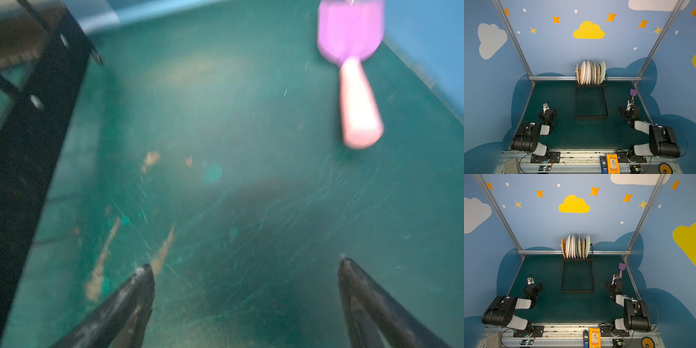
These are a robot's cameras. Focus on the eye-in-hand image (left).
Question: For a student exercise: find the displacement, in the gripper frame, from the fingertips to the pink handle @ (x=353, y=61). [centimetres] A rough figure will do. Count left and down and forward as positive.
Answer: [-12, -8, 16]

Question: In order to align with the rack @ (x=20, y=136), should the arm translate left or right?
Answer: left

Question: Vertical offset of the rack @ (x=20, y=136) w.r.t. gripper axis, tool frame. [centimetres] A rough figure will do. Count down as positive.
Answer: -3

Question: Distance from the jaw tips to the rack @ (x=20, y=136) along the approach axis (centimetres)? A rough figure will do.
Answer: 8

